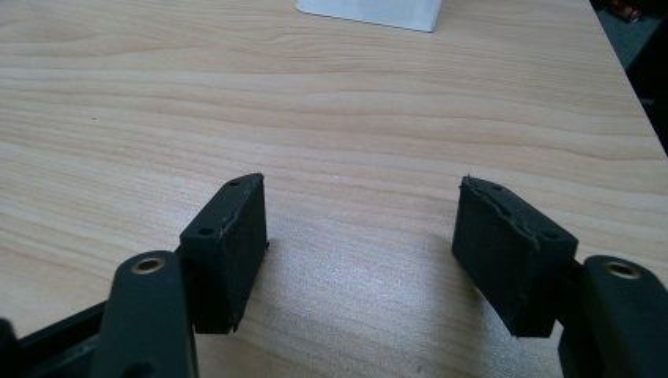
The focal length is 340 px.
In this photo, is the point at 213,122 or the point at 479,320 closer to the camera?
the point at 479,320

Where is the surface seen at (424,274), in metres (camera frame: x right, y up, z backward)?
(0.027, -0.025, -0.101)

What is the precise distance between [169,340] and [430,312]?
0.071 m

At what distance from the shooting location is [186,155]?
130mm

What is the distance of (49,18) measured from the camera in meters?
0.197

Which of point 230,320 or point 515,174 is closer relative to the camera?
point 230,320

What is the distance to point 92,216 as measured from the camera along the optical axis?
11.2 cm

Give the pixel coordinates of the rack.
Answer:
(371, 14)

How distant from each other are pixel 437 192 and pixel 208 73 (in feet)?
0.394

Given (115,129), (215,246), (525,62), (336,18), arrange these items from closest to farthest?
(215,246) < (115,129) < (525,62) < (336,18)

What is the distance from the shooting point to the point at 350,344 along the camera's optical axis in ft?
0.291

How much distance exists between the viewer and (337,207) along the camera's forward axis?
4.56 inches

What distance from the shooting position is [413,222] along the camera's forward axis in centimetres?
11.2

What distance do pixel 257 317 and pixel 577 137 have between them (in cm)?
14.1

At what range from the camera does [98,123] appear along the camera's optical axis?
0.140 metres

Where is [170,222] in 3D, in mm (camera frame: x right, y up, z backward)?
(-53, -11, -111)

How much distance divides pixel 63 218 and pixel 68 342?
0.072 metres

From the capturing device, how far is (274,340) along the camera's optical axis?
89 millimetres
